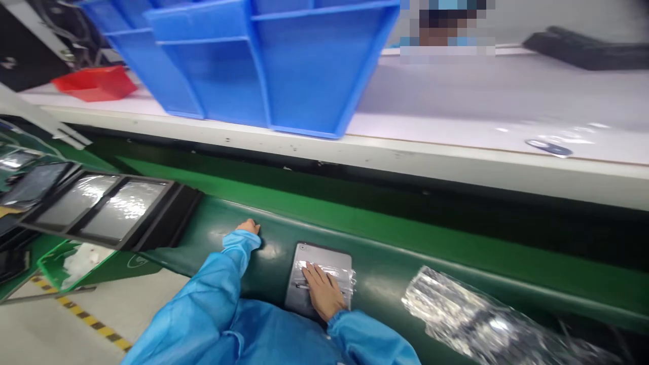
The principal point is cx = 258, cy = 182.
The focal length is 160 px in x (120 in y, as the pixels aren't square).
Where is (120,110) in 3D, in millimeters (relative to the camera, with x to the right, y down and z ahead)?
(-339, -236, 393)

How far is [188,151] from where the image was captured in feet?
3.219

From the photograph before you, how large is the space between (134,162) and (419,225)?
5.330 feet

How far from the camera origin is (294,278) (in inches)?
17.87

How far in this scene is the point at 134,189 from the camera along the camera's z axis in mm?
930

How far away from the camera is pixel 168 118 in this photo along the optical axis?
12.15 inches

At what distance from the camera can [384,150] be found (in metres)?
0.206

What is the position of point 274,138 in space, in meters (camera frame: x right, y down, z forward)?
(0.026, -0.092, 0.250)

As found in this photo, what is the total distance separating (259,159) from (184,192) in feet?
1.363

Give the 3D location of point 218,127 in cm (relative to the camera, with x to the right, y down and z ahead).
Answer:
(-7.0, -12.8, 28.0)

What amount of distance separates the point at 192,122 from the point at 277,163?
0.547m

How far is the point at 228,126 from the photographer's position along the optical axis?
27.6cm

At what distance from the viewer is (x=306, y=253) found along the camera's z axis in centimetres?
49.9

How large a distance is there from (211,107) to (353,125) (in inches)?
11.81

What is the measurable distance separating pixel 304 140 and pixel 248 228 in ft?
1.416

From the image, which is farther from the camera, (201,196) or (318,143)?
(201,196)

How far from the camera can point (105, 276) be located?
94.9 centimetres

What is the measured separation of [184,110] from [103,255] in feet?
3.552

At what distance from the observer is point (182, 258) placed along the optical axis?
55.0 cm
